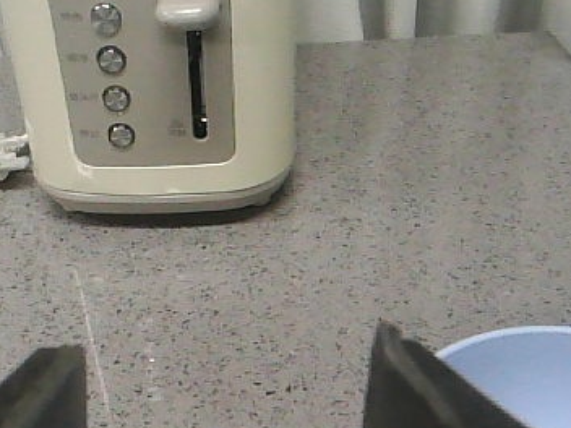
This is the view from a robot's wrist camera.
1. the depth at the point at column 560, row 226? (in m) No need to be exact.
0.44
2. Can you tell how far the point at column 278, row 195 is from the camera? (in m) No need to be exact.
0.47
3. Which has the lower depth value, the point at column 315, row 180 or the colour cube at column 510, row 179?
Can't see any colour cube
